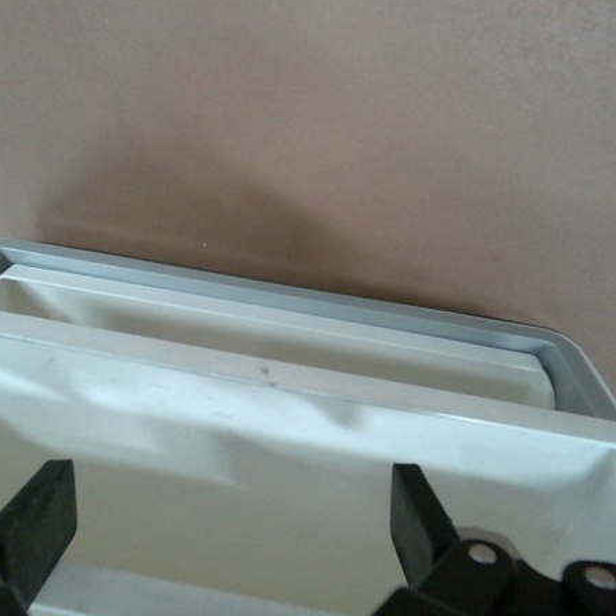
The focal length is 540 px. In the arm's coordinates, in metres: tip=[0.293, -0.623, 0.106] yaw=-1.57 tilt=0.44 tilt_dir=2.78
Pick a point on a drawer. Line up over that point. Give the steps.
Drawer: at (236, 438)
Where the gripper would land: (246, 442)
Gap right in the picture ~ -0.004 m
Gap up in the picture ~ 0.001 m
Picture right, in the arm's axes = (cos(yaw), sin(yaw)) = (cos(-1.57), sin(-1.57)) = (0.001, -1.000)
Picture up, in the arm's axes = (-sin(yaw), cos(yaw)) = (1.000, 0.001)
Move = gap right * picture right + gap up * picture up = -0.004 * (0.001, -1.000) + 0.001 * (1.000, 0.001) = (0.001, 0.004) m
Target = tip + move = (0.293, -0.623) + (0.001, 0.004) = (0.294, -0.619) m
Length of the move = sqrt(0.001**2 + 0.004**2) = 0.004 m
Lined up already (within 0.02 m)? 0.004 < 0.02, so yes
